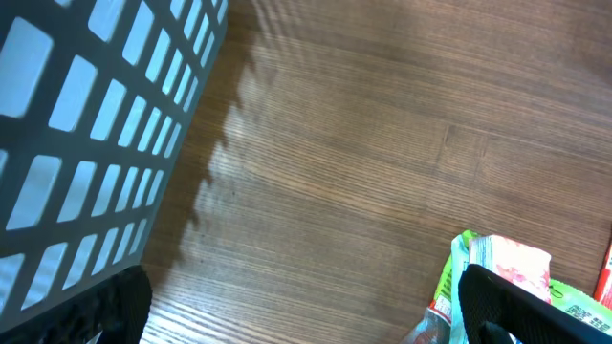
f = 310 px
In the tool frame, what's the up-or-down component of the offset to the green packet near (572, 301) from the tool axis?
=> Down 133 millimeters
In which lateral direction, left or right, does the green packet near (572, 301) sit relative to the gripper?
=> Right
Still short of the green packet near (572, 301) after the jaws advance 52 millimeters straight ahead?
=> Yes
